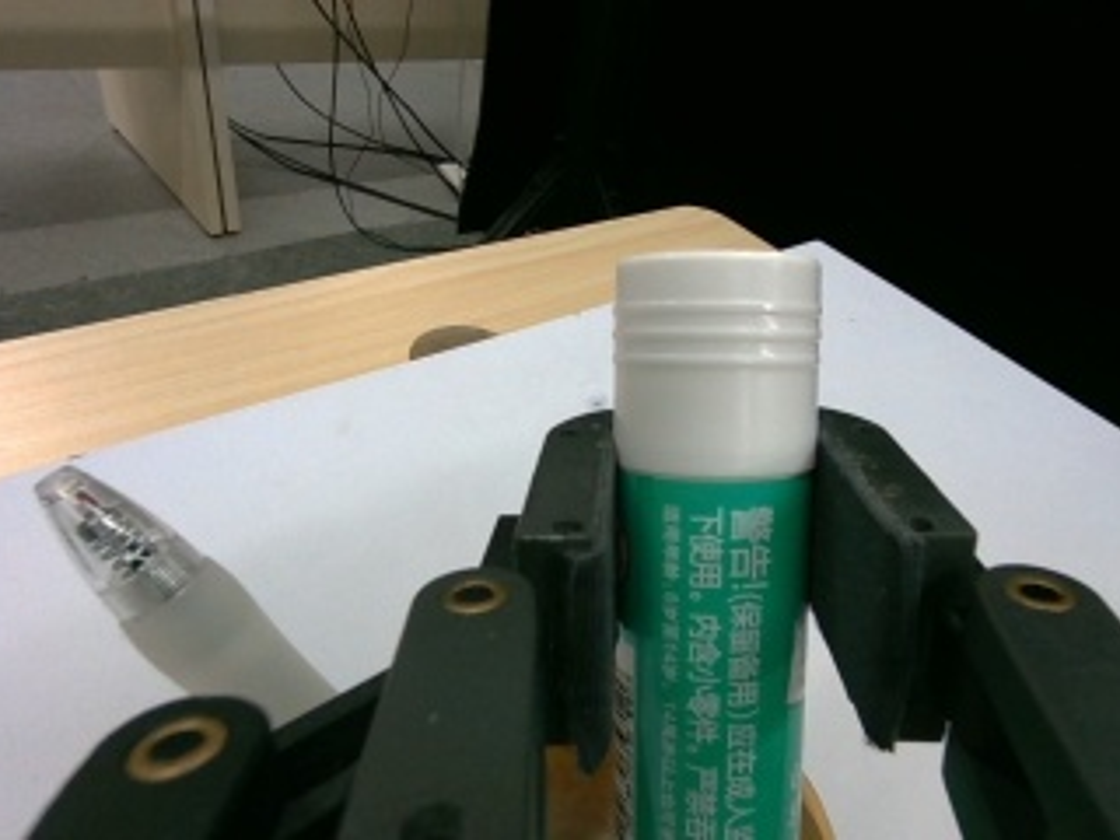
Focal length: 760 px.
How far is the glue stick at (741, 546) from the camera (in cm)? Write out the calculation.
Physical size ≈ 1.9 cm
Opposite edges: (628, 546), (803, 546)
Size in the image = 803 − 628 = 175 px
Distance = focal length × physical size / size in the image = 760 × 1.9 / 175 = 8.3 cm
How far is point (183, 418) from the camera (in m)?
0.283
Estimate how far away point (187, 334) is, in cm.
31.9
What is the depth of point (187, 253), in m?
1.508
